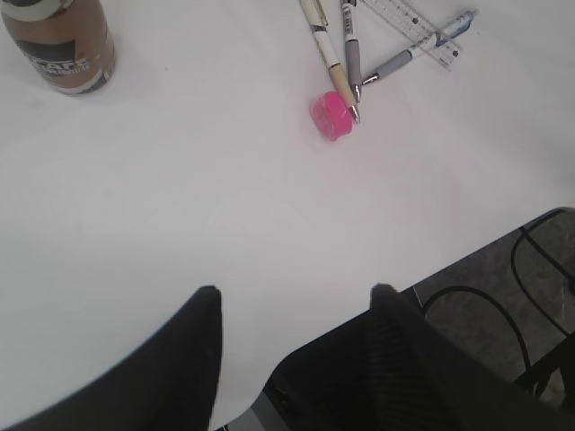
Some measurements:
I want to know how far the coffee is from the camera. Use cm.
26.1 cm
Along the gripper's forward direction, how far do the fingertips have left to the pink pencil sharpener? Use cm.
26.0 cm
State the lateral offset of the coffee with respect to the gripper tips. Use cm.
left by 13.9 cm
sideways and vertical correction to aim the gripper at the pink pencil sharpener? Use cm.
right by 3.1 cm / up by 0.9 cm
